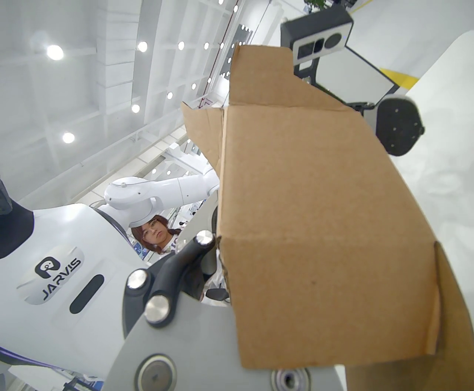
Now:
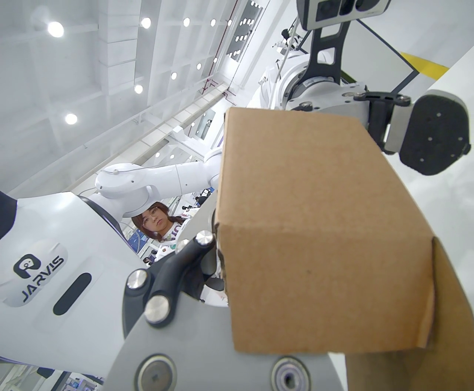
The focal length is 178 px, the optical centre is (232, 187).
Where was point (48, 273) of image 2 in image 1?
[66, 273]
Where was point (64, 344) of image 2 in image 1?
[78, 342]
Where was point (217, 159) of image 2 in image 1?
[214, 173]
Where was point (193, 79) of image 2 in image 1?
[188, 98]
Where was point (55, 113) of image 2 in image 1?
[53, 133]
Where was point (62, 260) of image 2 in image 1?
[79, 261]
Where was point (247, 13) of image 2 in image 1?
[238, 37]
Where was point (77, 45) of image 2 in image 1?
[76, 68]
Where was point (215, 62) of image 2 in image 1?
[209, 82]
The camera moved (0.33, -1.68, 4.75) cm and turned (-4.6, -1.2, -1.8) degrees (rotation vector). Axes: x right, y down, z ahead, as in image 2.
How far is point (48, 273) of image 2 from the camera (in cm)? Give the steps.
In image 1: (66, 273)
Lens distortion: too large to triangulate
Estimated depth: about 24.4 cm
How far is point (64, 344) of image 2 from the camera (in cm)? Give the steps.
In image 1: (78, 342)
Lens distortion: too large to triangulate
Estimated depth: about 24.8 cm
